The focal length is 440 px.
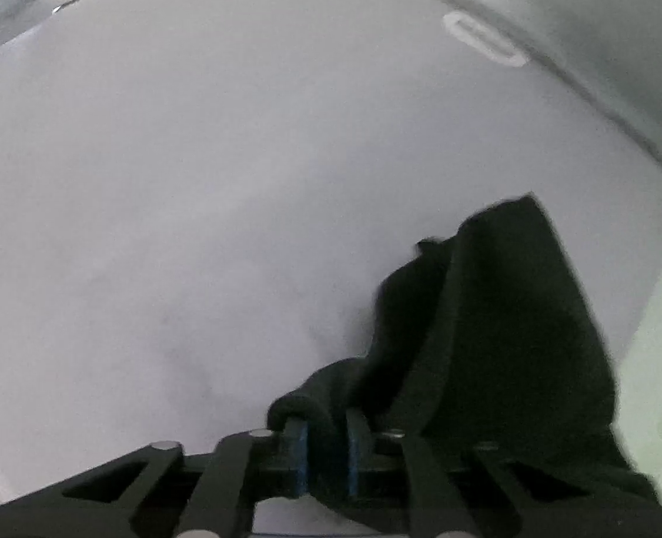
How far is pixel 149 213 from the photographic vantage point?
10.38 inches

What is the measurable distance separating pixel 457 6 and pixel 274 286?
0.42 meters

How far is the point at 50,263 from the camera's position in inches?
9.42

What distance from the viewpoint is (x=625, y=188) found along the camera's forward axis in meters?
0.33

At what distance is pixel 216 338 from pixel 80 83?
26.0 cm

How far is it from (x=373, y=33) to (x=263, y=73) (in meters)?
0.12

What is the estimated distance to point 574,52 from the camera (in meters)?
0.39

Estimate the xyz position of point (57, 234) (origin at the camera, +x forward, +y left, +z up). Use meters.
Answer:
(0.249, 0.176, 0.025)

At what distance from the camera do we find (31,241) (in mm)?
243

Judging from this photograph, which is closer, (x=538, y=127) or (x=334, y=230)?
(x=334, y=230)

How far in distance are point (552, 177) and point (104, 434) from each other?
0.35 m

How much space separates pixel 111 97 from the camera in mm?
306

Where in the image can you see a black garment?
(492, 318)

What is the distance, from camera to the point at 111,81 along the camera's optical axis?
314 mm

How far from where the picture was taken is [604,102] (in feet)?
1.29

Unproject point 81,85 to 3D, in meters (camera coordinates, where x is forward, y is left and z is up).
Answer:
(0.309, 0.208, 0.156)

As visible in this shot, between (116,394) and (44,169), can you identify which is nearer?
(116,394)
